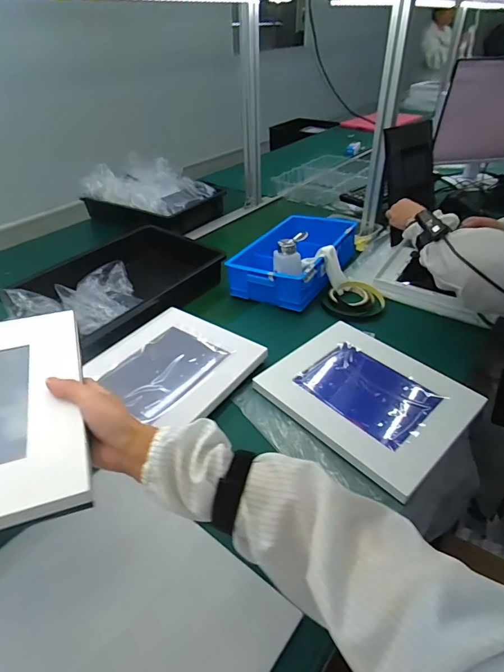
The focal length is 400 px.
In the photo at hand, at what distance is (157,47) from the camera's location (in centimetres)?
122.7

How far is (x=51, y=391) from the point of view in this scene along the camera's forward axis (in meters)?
0.400

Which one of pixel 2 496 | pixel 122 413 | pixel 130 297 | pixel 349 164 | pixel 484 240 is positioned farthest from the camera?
pixel 349 164

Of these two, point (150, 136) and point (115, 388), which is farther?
point (150, 136)

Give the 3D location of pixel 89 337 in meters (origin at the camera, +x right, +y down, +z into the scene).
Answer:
(-0.300, 0.004, 0.732)

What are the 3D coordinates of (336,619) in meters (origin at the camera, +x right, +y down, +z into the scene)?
(0.057, 0.190, 0.266)

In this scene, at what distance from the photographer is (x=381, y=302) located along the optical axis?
883mm

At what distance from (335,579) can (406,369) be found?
51.2 centimetres

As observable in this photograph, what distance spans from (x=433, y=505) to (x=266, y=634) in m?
0.389

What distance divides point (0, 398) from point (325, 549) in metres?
0.339

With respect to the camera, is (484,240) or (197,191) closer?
(484,240)

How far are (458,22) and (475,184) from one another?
125.0 cm

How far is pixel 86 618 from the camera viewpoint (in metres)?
0.402

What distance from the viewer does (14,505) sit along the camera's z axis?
1.073 feet

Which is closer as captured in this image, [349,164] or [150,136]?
[150,136]

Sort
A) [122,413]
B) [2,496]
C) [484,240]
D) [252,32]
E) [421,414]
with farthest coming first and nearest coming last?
[252,32] → [484,240] → [421,414] → [122,413] → [2,496]

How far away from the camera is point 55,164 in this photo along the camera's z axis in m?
1.428

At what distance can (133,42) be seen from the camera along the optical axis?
3.964 ft

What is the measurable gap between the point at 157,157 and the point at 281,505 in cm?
135.6

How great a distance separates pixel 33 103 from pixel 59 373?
4.122 feet

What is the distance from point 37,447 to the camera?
363mm

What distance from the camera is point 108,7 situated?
3.723ft

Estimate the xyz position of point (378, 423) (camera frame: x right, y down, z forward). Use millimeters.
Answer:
(199, 138, 626)
